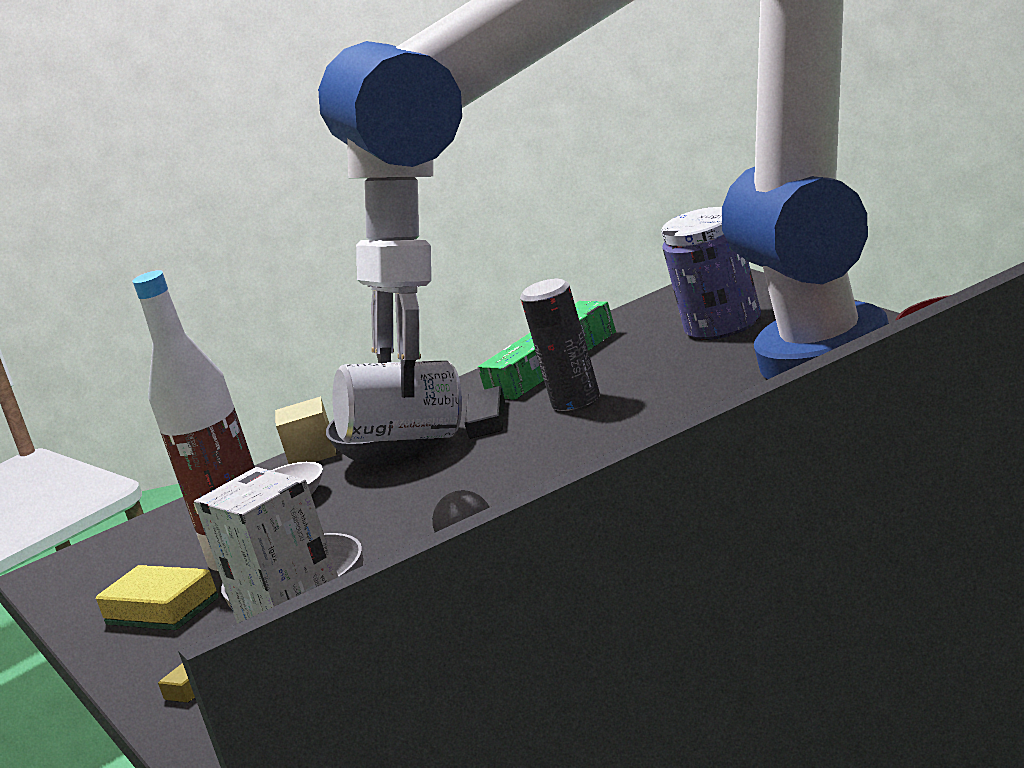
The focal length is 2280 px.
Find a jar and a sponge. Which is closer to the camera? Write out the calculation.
Jar: at (708, 276), depth ≈ 244.6 cm
Sponge: at (157, 597), depth ≈ 215.6 cm
Compare the depths: 215.6 < 244.6
Answer: sponge
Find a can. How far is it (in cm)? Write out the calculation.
Location: (560, 345)
Endpoints: (541, 281), (578, 409)
Apparent size = √((578 - 541)² + (409 - 281)²) = 133 px
Real size ≈ 14.1 cm
Distance from the camera = focal length · real size / apparent size = 2280 · 14.1 / 133 = 241.7 cm
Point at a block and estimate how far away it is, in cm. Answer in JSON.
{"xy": [485, 412], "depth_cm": 240.8}
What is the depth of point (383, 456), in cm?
235.8
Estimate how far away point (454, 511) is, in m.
2.11
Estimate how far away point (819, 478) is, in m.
1.65
